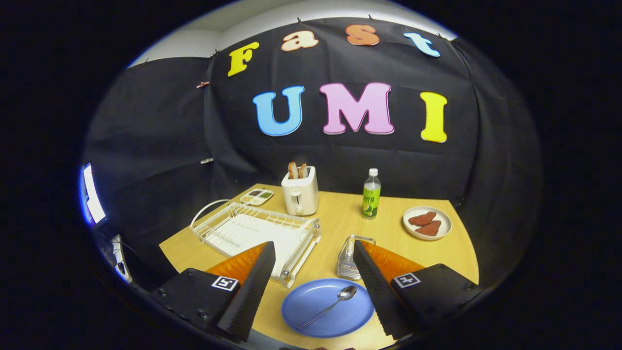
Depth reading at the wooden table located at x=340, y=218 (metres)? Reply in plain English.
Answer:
Somewhere near 0.583m.
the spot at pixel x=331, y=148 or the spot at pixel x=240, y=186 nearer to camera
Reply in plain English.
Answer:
The spot at pixel x=331, y=148 is closer to the camera.
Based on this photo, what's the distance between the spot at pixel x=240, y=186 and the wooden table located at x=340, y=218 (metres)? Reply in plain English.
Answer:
They're about 0.779m apart.
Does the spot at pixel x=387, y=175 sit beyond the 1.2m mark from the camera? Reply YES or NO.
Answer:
NO
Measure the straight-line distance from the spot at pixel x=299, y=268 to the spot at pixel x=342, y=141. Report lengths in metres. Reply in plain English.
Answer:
Best guess: 0.643m.
